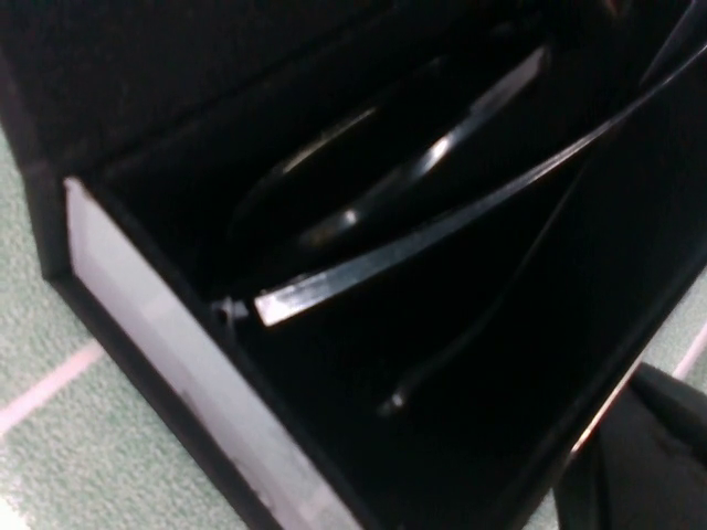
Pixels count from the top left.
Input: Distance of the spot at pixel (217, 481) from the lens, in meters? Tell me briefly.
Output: Estimated at 0.096 m.
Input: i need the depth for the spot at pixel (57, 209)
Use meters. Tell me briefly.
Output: Approximately 0.085 m.
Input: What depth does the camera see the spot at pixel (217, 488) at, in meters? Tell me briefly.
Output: Somewhere near 0.101 m.
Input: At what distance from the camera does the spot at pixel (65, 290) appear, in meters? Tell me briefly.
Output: Depth: 0.099 m.
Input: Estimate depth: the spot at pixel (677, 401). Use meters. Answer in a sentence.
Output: I'd estimate 0.097 m.
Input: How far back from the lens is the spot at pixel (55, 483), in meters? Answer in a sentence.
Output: Its depth is about 0.095 m.
